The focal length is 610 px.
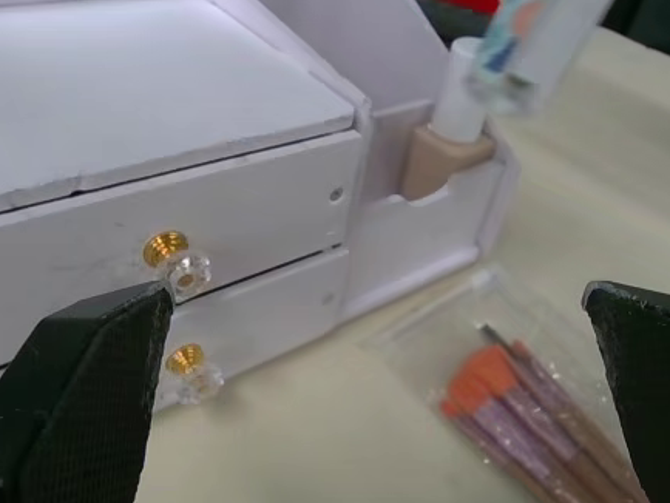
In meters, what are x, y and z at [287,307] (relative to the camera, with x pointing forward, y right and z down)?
(0.247, -0.019, 0.023)

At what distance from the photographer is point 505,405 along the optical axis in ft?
0.884

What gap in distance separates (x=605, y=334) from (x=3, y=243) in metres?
0.142

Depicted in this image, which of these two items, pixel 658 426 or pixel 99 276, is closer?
pixel 658 426

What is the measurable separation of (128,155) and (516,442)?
0.632 ft

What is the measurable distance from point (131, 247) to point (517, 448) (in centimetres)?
17.7

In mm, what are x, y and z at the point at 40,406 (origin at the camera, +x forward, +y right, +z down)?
(60, -30, 16)

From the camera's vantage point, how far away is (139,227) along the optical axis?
0.179 m

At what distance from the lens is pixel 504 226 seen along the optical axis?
38.5 centimetres

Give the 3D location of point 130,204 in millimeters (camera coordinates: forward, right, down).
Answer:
(171, -58, -13)

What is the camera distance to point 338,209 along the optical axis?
0.231m

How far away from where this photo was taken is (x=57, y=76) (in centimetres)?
20.3

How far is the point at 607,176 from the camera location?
456 millimetres

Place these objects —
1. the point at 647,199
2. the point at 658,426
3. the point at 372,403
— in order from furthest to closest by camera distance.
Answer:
1. the point at 647,199
2. the point at 372,403
3. the point at 658,426

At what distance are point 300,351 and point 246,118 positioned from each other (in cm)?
12.3

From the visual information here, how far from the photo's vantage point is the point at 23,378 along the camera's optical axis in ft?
0.212

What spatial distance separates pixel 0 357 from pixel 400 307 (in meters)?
0.191

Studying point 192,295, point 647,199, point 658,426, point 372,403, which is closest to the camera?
point 658,426

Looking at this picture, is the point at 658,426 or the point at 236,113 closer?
the point at 658,426

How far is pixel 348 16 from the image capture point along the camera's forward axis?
0.367 m

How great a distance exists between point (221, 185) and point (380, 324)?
0.138 m

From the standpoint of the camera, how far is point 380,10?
0.346 m

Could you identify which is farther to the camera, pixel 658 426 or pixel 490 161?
pixel 490 161
